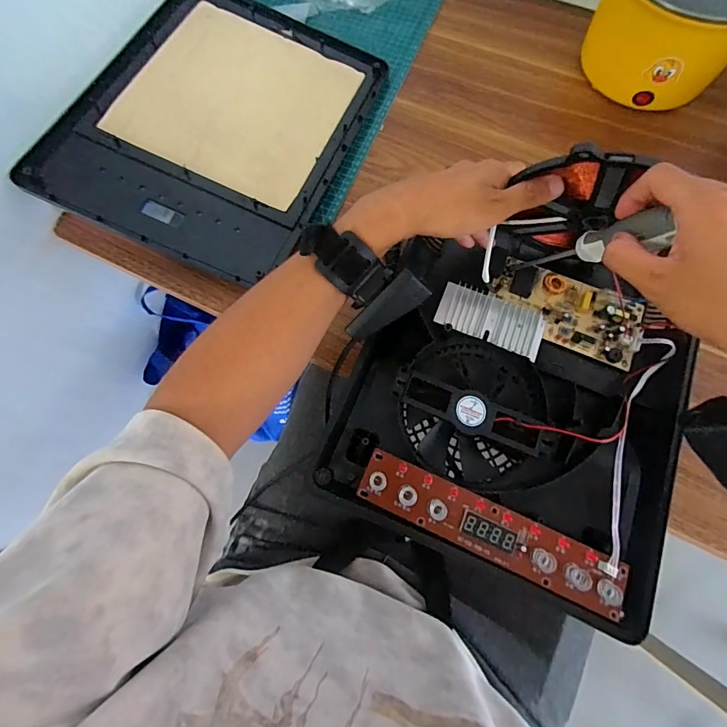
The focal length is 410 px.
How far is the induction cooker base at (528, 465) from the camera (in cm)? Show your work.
Edge pixels: (352, 367), (672, 496)
True size ≈ 31.2 cm
Size in the image = sqrt((672 - 352)^2 + (496 - 367)^2) = 345 px
Distance = focal length * true size / size in the image = 410 * 31.2 / 345 = 37.1 cm
